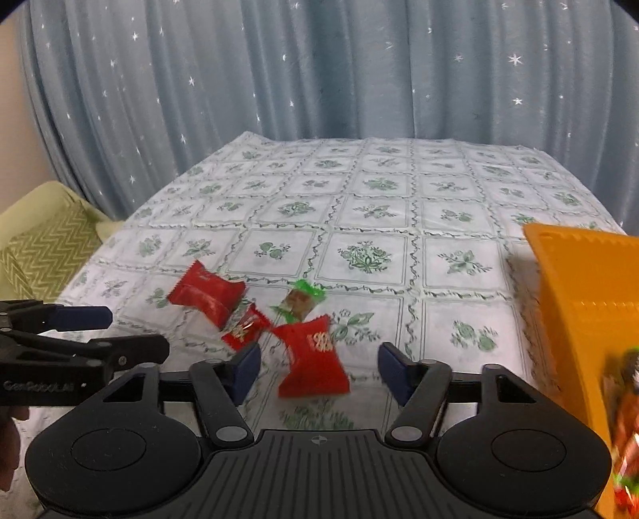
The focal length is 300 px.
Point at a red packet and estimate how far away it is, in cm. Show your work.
Position in the image: (314, 363)
Edge pixels: (305, 321), (315, 396)
Span in pixels = sqrt((315 - 305)^2 + (396 - 321)^2) = 76 px
Actual span: about 5.3 cm
Depth = focal length * actual span / span in pixels = 300 * 5.3 / 76 = 20.9 cm
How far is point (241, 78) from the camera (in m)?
0.626
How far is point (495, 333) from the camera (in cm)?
20.1
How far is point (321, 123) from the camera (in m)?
0.704
